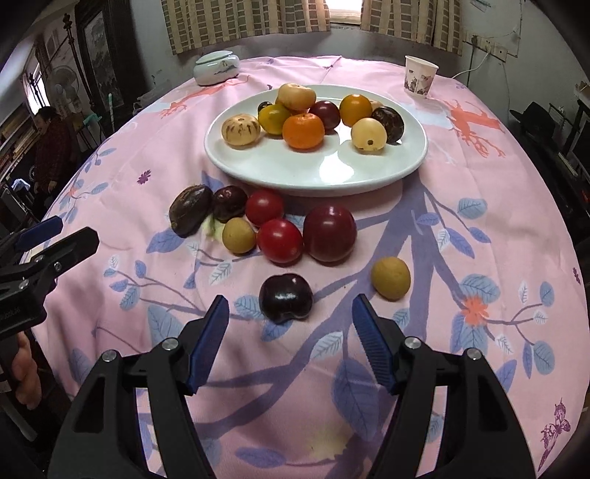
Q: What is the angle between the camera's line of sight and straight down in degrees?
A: approximately 34 deg
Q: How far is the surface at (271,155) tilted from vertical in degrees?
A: approximately 89 deg
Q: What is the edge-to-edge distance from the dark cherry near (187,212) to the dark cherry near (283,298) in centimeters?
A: approximately 8.3 centimeters
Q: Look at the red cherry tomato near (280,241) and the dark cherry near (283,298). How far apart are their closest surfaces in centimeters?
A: approximately 1.6 centimeters
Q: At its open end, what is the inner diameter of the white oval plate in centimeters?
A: approximately 24.1 centimeters
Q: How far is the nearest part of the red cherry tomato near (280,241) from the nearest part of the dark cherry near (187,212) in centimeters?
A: approximately 5.6 centimeters
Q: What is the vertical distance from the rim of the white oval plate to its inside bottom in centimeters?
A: approximately 2.9 centimeters
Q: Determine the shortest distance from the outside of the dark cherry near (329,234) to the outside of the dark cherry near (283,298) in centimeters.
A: approximately 2.1 centimeters
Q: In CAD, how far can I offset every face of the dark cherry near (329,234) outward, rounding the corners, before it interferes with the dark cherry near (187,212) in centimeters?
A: approximately 8.3 centimeters
